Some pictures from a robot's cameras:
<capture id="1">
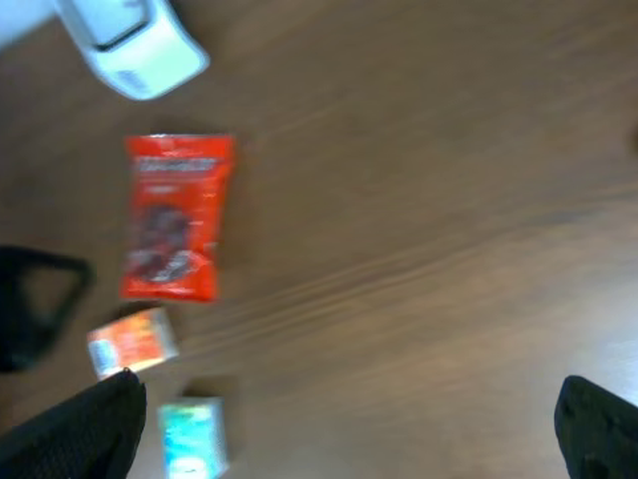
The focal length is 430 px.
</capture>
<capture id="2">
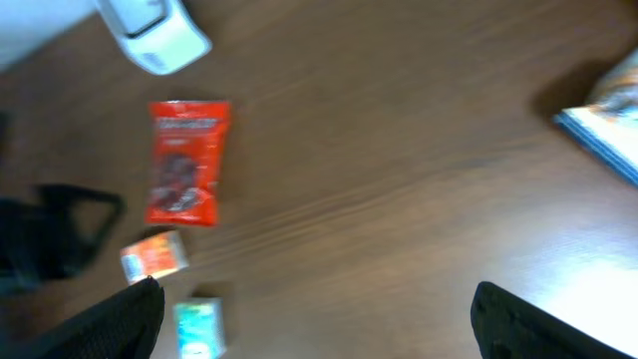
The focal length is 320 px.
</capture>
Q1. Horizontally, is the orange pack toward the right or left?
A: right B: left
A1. B

